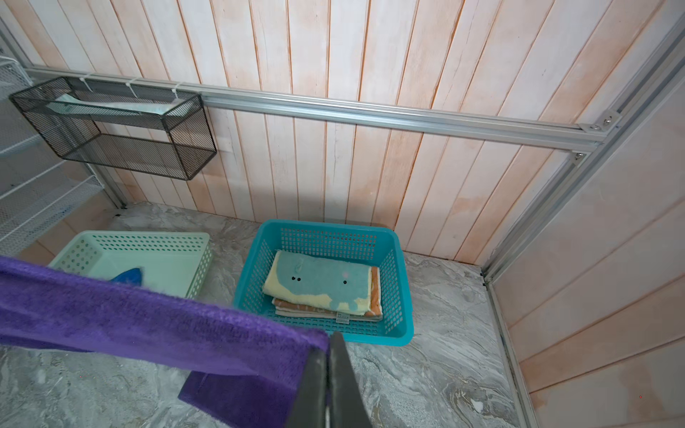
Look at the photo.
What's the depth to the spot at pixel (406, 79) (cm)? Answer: approx. 44.0 cm
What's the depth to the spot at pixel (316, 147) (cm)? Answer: approx. 56.8 cm
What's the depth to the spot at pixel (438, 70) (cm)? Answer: approx. 42.0 cm
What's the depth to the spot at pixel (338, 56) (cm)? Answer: approx. 44.2 cm
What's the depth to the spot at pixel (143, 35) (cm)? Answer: approx. 48.3 cm
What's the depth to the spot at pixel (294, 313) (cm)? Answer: approx. 56.2 cm
